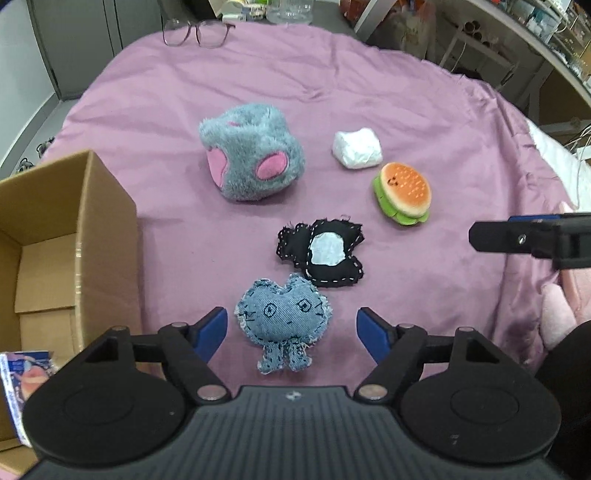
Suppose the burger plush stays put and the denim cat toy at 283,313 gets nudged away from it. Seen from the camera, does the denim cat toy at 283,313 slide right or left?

left

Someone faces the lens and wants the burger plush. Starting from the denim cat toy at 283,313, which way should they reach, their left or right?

left

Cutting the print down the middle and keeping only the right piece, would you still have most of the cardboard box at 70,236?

no

